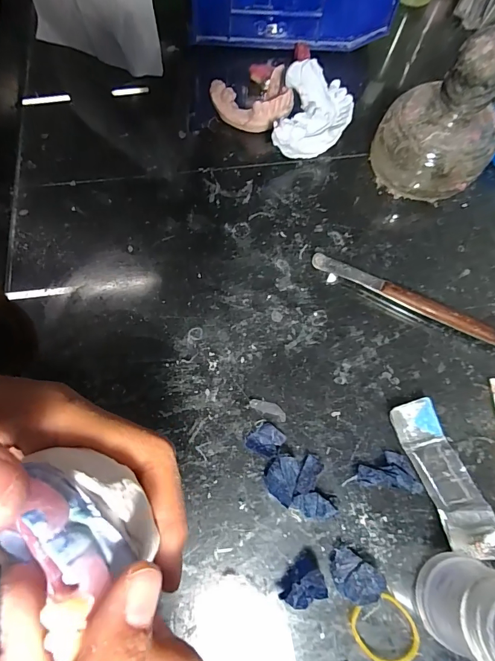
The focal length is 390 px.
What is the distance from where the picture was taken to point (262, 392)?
0.249 meters

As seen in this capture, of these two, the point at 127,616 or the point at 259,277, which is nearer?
the point at 127,616

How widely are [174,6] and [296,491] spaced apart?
1.963 ft

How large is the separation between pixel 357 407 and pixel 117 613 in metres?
0.196

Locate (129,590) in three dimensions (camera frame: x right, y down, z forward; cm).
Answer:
(-2.7, 5.8, 8.4)

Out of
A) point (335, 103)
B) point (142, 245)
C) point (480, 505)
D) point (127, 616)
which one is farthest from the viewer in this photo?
point (335, 103)

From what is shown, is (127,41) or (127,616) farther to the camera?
(127,41)

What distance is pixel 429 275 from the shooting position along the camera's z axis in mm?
286

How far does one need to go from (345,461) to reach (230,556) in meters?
0.085

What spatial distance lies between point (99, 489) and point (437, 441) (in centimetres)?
21.0

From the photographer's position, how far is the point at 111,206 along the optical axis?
0.281 m

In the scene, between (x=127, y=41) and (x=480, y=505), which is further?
(x=127, y=41)

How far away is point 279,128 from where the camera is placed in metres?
0.276

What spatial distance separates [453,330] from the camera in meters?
0.274

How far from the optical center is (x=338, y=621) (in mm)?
212

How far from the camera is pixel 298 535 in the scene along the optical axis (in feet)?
0.731

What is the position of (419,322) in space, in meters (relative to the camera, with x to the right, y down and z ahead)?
(0.110, -0.005, 0.274)

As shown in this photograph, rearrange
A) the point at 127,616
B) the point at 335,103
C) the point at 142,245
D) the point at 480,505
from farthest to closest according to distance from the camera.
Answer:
the point at 335,103
the point at 142,245
the point at 480,505
the point at 127,616

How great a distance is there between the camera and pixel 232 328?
0.849 ft

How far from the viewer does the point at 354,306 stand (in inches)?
10.80

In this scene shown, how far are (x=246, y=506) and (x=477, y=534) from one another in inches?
4.86

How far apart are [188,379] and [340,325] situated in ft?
0.351

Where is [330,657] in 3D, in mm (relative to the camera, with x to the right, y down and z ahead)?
(40, 167, 206)
